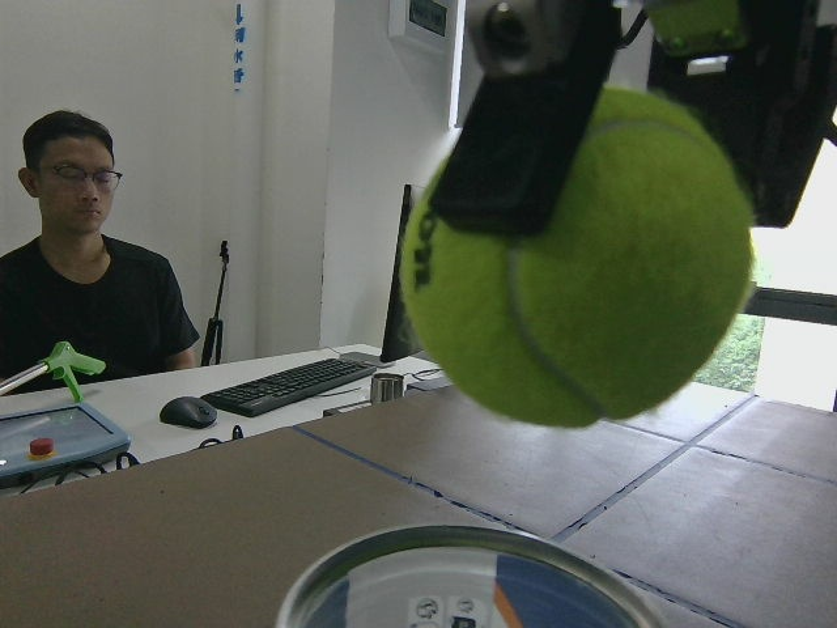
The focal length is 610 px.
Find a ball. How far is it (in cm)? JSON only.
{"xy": [577, 323], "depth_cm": 16.2}
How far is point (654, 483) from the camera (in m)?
0.720
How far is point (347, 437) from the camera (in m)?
0.801
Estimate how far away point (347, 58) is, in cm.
244.6
